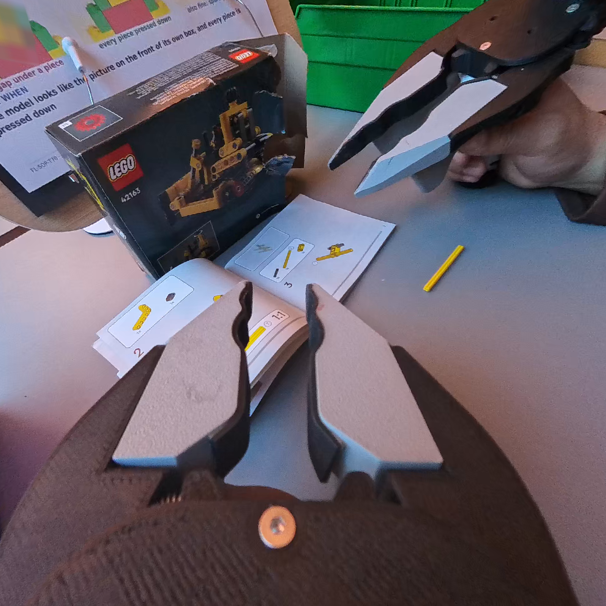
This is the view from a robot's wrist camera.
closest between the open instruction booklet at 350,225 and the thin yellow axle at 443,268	thin yellow axle
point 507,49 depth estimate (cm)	20
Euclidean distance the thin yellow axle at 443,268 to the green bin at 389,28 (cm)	27
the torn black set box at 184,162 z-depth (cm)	20
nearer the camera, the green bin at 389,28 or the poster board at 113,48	poster board
